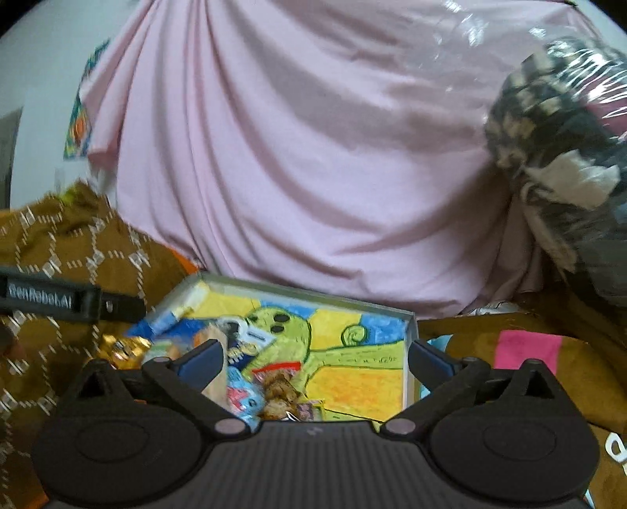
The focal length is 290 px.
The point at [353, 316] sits 423 millimetres from the camera.
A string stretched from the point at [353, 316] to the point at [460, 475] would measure 387 millimetres.
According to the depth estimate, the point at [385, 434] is 55 millimetres from the camera.
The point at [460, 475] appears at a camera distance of 38 millimetres.
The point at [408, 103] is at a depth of 427 millimetres.
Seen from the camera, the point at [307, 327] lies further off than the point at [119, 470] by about 376 millimetres.
